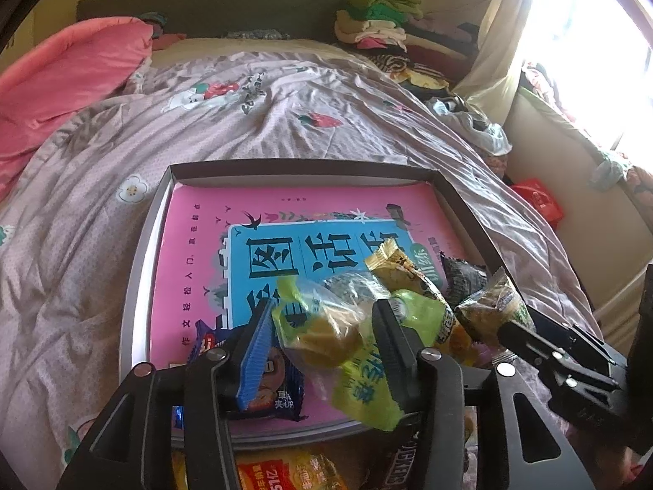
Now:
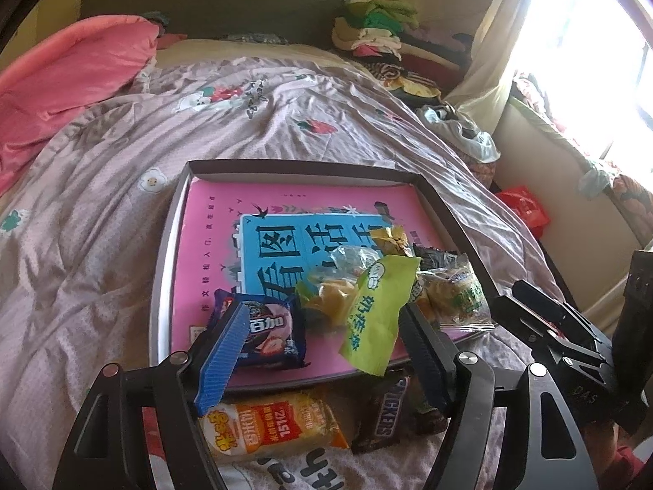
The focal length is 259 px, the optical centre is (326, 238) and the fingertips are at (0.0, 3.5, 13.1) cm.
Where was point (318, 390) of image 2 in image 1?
[318, 445]
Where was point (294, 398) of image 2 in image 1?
[290, 455]
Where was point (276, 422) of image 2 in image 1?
[267, 482]
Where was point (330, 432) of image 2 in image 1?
out of view
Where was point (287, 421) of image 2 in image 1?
[280, 481]
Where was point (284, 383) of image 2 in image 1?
[277, 437]
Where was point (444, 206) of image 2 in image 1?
[465, 206]
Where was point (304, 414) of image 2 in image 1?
[301, 474]
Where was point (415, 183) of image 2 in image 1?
[432, 180]
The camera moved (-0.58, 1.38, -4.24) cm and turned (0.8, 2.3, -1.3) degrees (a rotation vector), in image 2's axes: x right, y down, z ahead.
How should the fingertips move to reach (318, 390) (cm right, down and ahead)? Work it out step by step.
Same point in image 1: (318, 445)
Lens distortion: too large to triangulate
Depth by eye ≈ 14.8 cm
Right of the camera ≈ -0.5 cm
Down from the camera ≈ 9.9 cm
Offset = (right, down, depth) - fingertips = (-0.5, 9.9, 14.8) - (0.0, 3.5, 13.1) = (-0.5, 6.4, 1.7) cm
Would the fingertips close on that exact spot? no
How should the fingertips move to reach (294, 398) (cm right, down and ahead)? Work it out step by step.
Same point in image 1: (290, 455)
Lens distortion: too large to triangulate
Depth by eye ≈ 13.8 cm
Right of the camera ≈ -2.0 cm
Down from the camera ≈ 9.9 cm
Offset = (right, down, depth) - fingertips = (-2.0, 9.9, 13.8) - (0.0, 3.5, 13.1) = (-2.0, 6.4, 0.7) cm
Would the fingertips close on that exact spot? no
